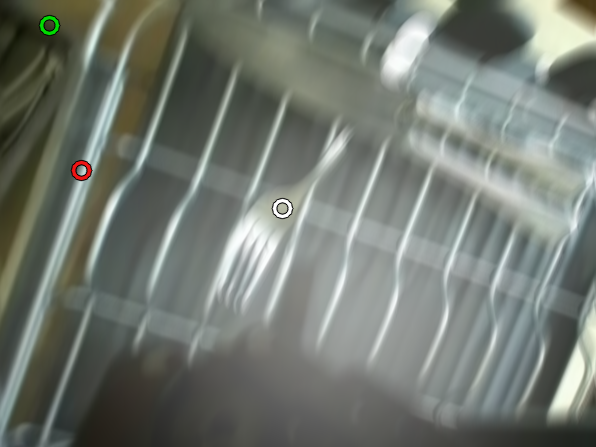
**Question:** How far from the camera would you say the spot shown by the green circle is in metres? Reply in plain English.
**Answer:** Along the camera's viewing axis, the spot shown by the green circle is 0.336 m out.

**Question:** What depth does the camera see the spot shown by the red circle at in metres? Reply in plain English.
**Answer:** The spot shown by the red circle has a depth from the camera of 0.294 m.

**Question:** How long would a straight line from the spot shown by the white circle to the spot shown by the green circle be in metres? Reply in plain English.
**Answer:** The actual distance between the spot shown by the white circle and the spot shown by the green circle is close to 0.159 m.

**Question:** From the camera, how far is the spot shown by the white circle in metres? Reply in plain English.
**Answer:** The image puts the spot shown by the white circle at a depth of 0.336 m.

